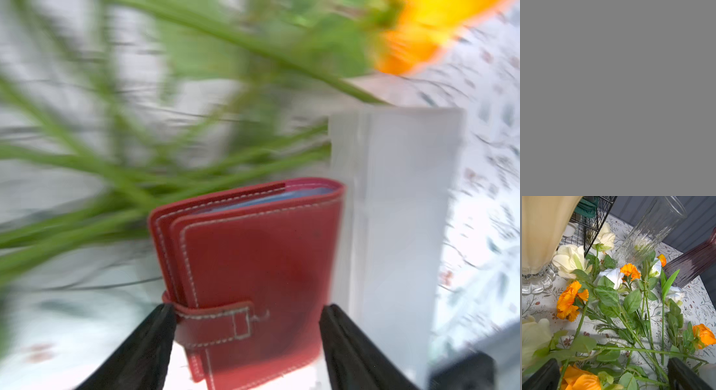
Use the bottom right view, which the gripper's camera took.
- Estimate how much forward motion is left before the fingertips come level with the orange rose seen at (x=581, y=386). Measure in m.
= 0.027
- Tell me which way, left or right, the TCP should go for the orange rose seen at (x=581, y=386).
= left
